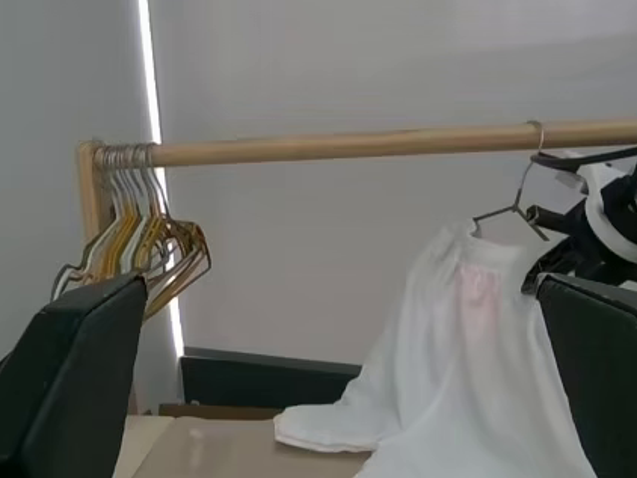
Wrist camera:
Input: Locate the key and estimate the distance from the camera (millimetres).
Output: No key in view, so I can't say.
Input: Point to a rail.
Output: (405, 144)
Input: What's the depth to the spot at pixel (571, 125)?
Output: It's 547 millimeters away.
